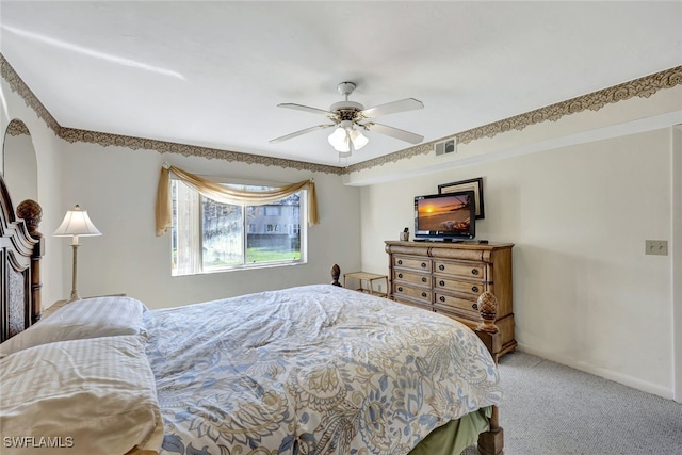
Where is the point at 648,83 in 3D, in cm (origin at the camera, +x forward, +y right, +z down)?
(216, 226, -106)

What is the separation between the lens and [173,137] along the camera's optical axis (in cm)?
348

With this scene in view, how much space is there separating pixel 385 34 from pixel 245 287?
3559 mm

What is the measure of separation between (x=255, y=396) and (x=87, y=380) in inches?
20.1

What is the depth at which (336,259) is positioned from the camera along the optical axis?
509 cm

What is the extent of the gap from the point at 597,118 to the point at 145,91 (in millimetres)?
3632

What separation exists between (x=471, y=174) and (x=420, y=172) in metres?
0.70

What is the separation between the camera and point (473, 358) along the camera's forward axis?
164 centimetres

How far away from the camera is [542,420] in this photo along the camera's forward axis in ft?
6.70

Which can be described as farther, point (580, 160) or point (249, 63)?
point (580, 160)

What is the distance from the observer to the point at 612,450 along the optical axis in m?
1.76

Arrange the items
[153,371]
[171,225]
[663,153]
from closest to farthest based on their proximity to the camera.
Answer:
[153,371]
[663,153]
[171,225]

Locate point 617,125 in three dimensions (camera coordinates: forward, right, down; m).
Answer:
(2.32, 2.19, -0.81)

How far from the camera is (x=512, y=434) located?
6.29ft

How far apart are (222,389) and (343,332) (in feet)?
2.49

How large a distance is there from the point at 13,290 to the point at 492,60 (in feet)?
10.2

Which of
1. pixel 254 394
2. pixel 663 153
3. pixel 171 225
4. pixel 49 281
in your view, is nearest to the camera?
pixel 254 394

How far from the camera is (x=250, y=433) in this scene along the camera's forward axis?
952 millimetres

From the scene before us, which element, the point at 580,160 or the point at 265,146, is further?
the point at 265,146

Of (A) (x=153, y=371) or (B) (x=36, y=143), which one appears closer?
(A) (x=153, y=371)

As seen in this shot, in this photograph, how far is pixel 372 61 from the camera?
1902mm

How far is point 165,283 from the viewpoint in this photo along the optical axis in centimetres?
361

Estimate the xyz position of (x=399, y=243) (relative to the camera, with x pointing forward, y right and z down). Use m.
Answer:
(3.93, 0.78, 0.21)
